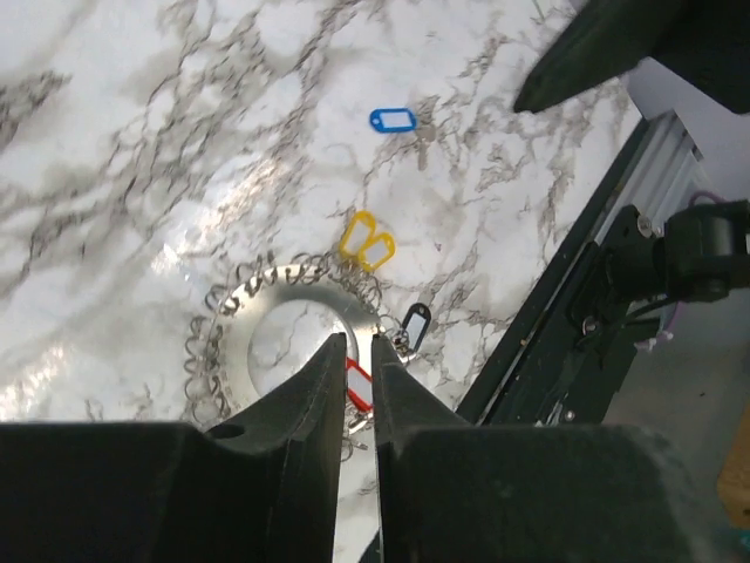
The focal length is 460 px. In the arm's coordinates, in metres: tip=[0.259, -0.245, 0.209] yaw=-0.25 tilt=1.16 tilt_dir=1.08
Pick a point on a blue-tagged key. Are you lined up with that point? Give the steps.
Blue-tagged key: at (387, 120)
Where the gripper would land if lowered vertically: (233, 369)
Offset right in the picture ≈ 0.117 m
Offset up in the picture ≈ 0.223 m
Picture right, in the arm's axes = (cos(yaw), sin(yaw)) = (cos(-0.25), sin(-0.25)) = (0.969, -0.247)
Picture up, in the arm's axes = (-sin(yaw), cos(yaw)) = (0.247, 0.969)
Move = offset right × picture right + offset up × picture up = 0.117 × (0.969, -0.247) + 0.223 × (0.247, 0.969) = (0.168, 0.187) m
Target = tip + move = (0.259, -0.245) + (0.168, 0.187) = (0.427, -0.058) m
Distance to move = √(0.168² + 0.187²) = 0.251 m
Lined up (within 0.02 m)? 0.251 ≥ 0.02, so no
